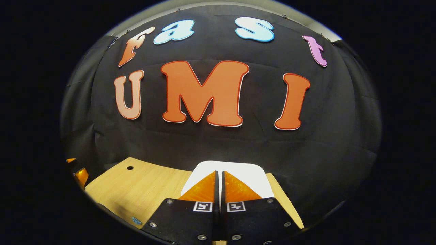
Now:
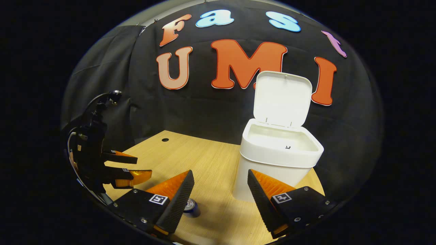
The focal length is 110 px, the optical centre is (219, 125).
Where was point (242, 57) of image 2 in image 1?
[193, 84]
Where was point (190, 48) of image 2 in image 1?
[142, 72]
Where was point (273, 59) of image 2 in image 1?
[229, 84]
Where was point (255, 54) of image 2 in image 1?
[209, 80]
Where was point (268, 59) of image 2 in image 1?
[224, 84]
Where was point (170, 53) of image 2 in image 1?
[125, 77]
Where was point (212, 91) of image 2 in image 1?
[165, 124]
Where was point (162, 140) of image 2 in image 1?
[127, 168]
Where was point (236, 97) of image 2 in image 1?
[191, 130]
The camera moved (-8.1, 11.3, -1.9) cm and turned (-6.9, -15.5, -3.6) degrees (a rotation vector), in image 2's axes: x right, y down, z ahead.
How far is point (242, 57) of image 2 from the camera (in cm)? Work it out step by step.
Match in image 1: (193, 84)
Lens distortion: too large to triangulate
Depth by eye: about 37.5 cm
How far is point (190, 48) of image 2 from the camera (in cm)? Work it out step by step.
Match in image 1: (142, 72)
Lens distortion: too large to triangulate
Depth by eye: about 41.1 cm
